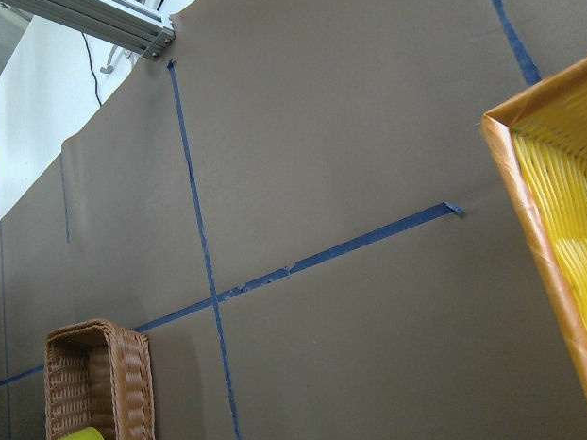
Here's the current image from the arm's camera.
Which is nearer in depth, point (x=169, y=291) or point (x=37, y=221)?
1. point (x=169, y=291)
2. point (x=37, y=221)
1

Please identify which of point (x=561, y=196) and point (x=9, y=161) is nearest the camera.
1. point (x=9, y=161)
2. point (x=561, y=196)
2

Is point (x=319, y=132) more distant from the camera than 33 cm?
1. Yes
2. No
1

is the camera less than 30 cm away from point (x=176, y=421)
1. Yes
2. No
2

